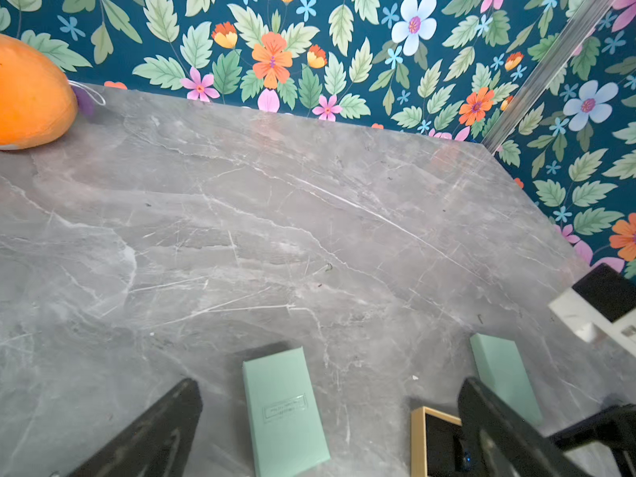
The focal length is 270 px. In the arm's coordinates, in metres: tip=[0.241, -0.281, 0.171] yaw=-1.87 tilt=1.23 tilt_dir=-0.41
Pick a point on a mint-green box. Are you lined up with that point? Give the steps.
Mint-green box: at (289, 444)
Spot straight below the gripper: (280, 447)
Offset right in the picture ≈ 0.007 m
Offset up in the picture ≈ 0.001 m
Picture right, in the arm's axes = (cos(yaw), sin(yaw)) = (cos(-1.87), sin(-1.87)) = (-0.295, -0.956)
Picture up, in the arm's axes = (-sin(yaw), cos(yaw)) = (0.956, -0.295)
Move = offset right · picture right + offset up · picture up = 0.007 · (-0.295, -0.956) + 0.001 · (0.956, -0.295) = (-0.001, -0.007) m
New position = tip + move = (0.241, -0.281) + (-0.001, -0.007) = (0.240, -0.288) m
Distance to move = √((-0.001)² + (-0.007)²) = 0.007 m
Lined up (within 0.02 m)? 0.007 < 0.02, so yes
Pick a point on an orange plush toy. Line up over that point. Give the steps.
Orange plush toy: at (19, 95)
Spot straight below the gripper: (280, 447)
Offset right in the picture ≈ -0.298 m
Offset up in the picture ≈ 0.254 m
Picture right, in the arm's axes = (cos(yaw), sin(yaw)) = (cos(-1.87), sin(-1.87)) = (-0.295, -0.956)
Picture up, in the arm's axes = (-sin(yaw), cos(yaw)) = (0.956, -0.295)
Move = offset right · picture right + offset up · picture up = -0.298 · (-0.295, -0.956) + 0.254 · (0.956, -0.295) = (0.331, 0.210) m
New position = tip + move = (0.241, -0.281) + (0.331, 0.210) = (0.572, -0.071) m
Distance to move = √(0.331² + 0.210²) = 0.392 m
Lined up already (within 0.02 m)? 0.392 ≥ 0.02, so no
